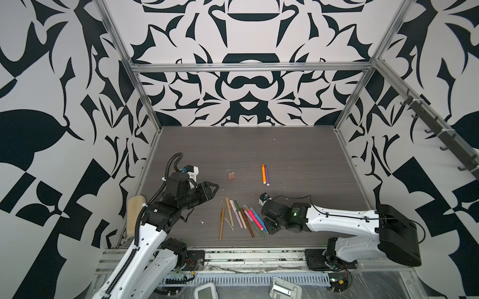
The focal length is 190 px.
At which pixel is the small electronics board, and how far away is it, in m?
(337, 280), 0.717 m
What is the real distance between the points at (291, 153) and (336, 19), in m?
0.68
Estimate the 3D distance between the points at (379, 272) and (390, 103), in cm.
70.4
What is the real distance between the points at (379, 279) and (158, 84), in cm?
132.9
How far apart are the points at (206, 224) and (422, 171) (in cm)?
87.2
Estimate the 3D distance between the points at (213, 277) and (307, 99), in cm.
101.5
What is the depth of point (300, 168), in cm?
103.6
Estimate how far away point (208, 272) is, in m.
0.73
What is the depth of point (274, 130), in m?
1.28
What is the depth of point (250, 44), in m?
0.89
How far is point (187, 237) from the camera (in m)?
0.81
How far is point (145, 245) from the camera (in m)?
0.46
